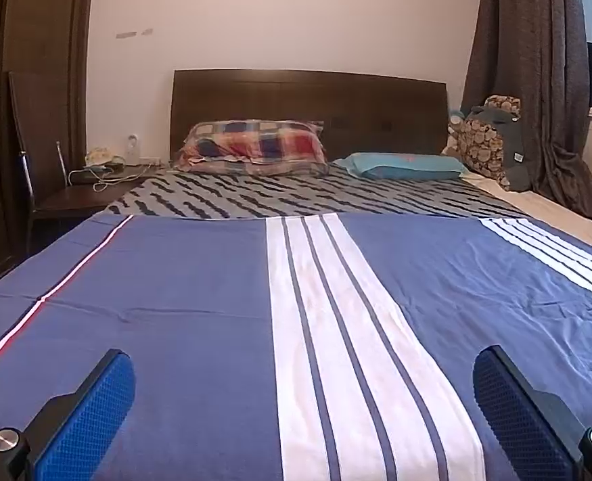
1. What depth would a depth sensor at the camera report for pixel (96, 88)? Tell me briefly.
2.03 m, roughly.
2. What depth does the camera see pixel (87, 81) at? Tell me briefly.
2.01 m from the camera.
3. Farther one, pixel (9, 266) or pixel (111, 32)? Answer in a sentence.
That would be pixel (111, 32).
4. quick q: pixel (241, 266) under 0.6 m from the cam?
No.
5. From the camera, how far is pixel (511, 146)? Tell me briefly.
Around 1.72 m.
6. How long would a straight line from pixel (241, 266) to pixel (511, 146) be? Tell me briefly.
About 1.50 m, straight-line.
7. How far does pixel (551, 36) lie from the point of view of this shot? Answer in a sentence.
I'd say 1.35 m.
